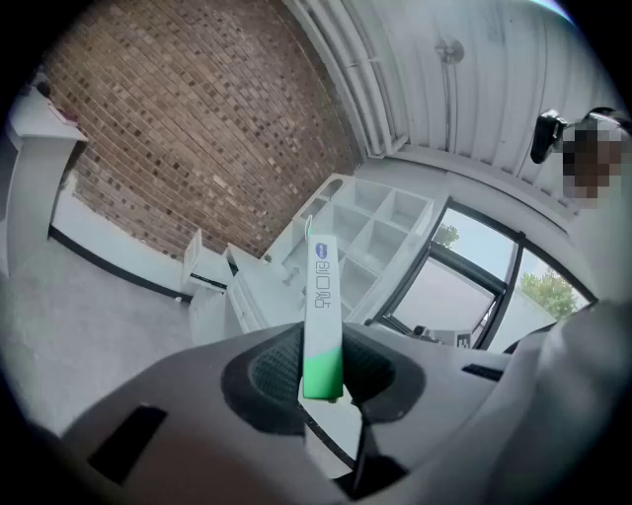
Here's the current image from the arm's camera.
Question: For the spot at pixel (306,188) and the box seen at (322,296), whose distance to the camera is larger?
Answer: The spot at pixel (306,188), it's more distant.

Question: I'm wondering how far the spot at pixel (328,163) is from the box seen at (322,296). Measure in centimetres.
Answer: That's roughly 172.4 cm.

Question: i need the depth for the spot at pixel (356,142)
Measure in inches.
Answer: 62.7 in from the camera.

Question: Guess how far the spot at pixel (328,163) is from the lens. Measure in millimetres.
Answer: The depth is 1503 mm.

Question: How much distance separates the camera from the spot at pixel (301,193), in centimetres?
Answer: 148.3 cm or so.

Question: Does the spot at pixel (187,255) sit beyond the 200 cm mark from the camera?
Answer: Nope

